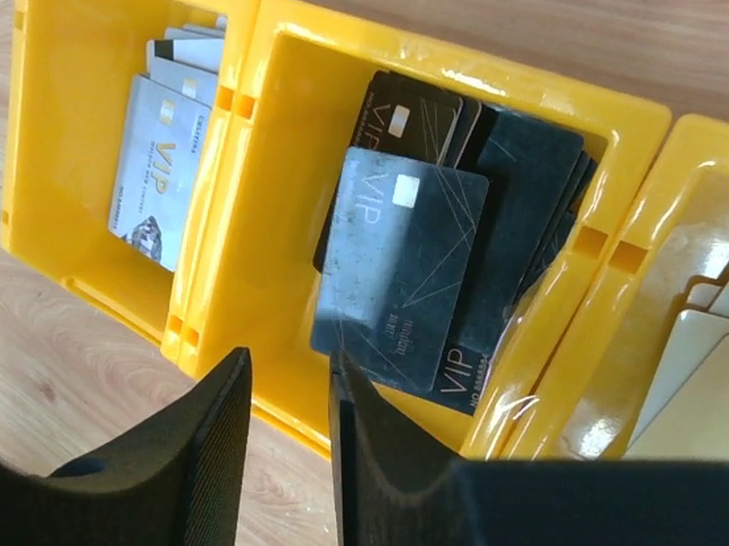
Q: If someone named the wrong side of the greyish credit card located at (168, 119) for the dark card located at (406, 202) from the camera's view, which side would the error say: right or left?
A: left
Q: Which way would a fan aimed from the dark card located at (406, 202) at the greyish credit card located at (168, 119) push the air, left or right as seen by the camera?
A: left
